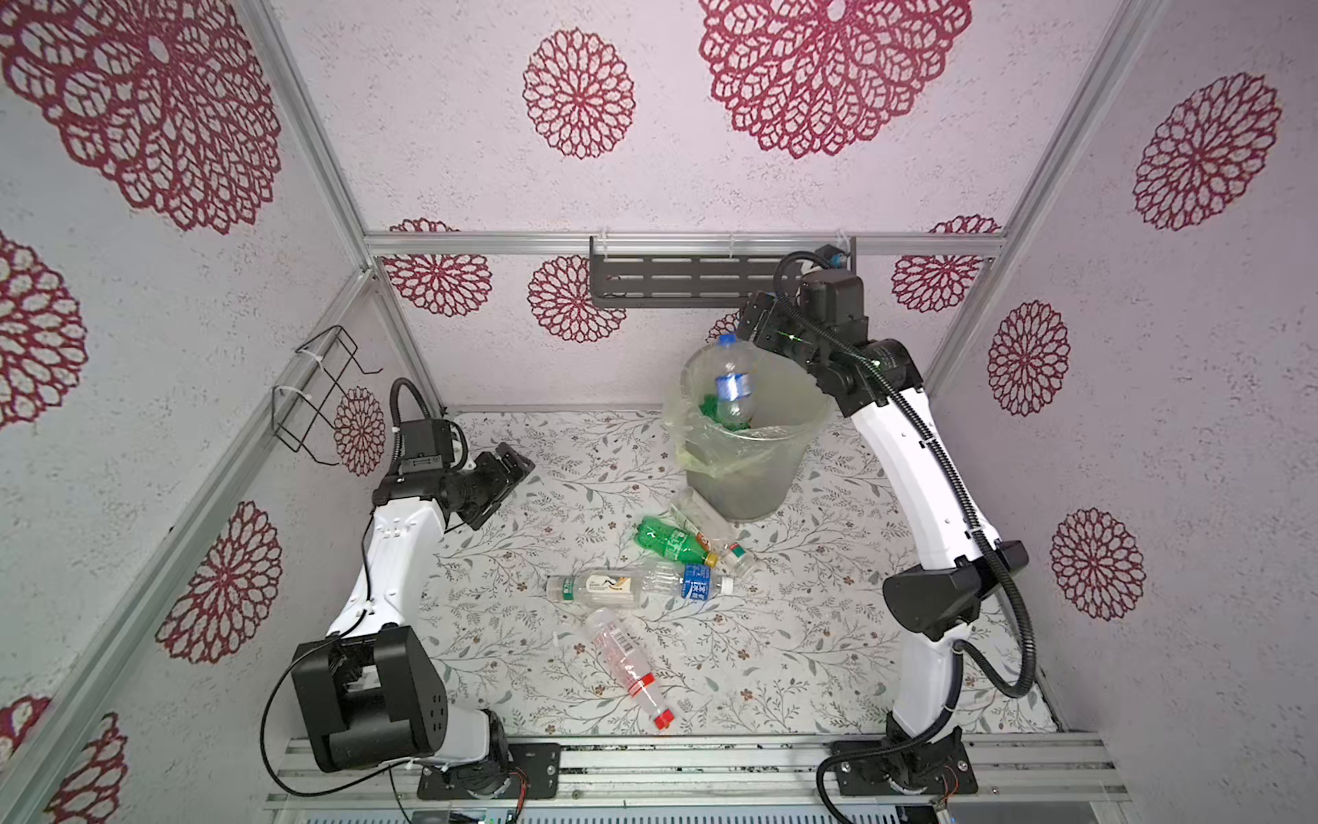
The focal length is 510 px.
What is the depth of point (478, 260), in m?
0.987
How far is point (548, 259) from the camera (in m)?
0.988
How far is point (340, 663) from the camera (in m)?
0.450
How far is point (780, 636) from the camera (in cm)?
88.7
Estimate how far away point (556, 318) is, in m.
1.092
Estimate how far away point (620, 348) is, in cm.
115.0
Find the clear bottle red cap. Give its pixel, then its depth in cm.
(629, 661), 80.8 cm
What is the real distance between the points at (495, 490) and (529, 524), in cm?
29.0
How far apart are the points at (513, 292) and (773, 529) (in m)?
0.715
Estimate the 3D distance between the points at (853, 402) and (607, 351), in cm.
71.7
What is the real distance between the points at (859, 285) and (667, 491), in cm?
63.3
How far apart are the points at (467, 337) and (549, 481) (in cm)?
36.7
